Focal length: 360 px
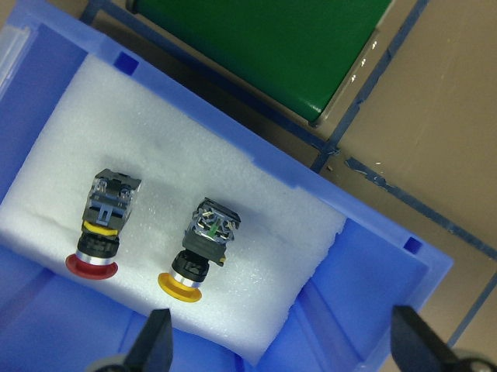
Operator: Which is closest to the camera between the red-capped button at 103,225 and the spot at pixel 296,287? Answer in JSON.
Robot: {"result": "red-capped button at 103,225"}
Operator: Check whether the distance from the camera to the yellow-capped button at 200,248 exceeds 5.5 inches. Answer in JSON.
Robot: {"result": true}
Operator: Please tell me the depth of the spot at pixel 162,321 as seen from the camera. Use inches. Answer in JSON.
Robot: {"result_in": 5.2}
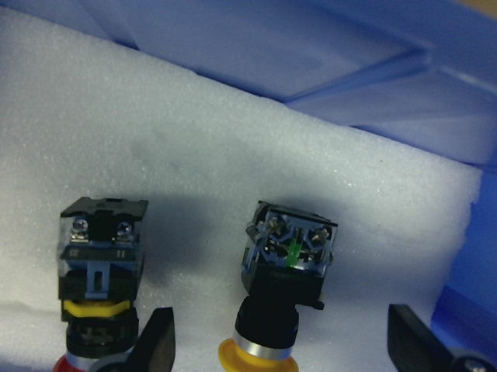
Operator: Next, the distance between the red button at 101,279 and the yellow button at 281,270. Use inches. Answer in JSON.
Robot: {"result_in": 2.9}
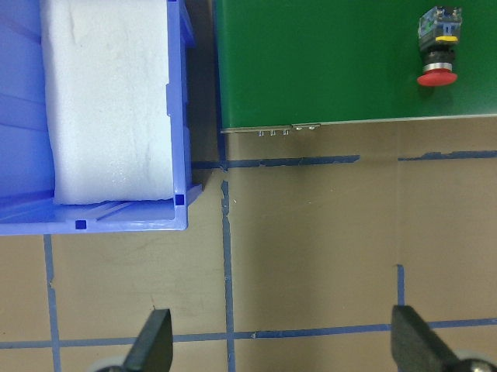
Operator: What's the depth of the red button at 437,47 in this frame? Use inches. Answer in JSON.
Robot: {"result_in": 14.9}
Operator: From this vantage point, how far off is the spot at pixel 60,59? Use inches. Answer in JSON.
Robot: {"result_in": 17.0}
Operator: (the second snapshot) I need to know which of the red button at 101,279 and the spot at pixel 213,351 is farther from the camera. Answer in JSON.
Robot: {"result": "spot at pixel 213,351"}
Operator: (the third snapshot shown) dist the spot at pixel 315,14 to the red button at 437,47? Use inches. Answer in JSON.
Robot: {"result_in": 5.3}
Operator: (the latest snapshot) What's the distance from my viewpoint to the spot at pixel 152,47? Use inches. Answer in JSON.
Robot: {"result_in": 17.1}
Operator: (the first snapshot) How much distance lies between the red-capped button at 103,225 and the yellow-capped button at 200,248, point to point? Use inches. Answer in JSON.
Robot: {"result_in": 2.9}
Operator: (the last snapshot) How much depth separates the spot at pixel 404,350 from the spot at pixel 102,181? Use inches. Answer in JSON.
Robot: {"result_in": 12.2}
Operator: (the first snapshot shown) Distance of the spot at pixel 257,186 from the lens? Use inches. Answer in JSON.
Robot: {"result_in": 12.1}
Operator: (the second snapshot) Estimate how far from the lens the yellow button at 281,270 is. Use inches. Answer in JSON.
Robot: {"result_in": 6.2}
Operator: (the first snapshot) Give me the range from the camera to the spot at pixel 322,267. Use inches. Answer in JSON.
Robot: {"result_in": 12.7}
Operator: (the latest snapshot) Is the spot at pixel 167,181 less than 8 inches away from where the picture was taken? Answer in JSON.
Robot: {"result": false}
